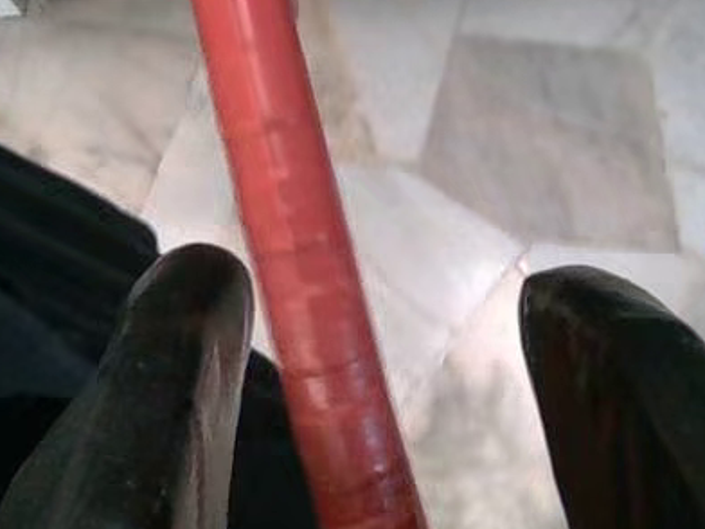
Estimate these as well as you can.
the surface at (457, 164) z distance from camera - 84 cm
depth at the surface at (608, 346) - 8 cm
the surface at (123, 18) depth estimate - 96 cm
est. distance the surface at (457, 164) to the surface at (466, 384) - 25 cm
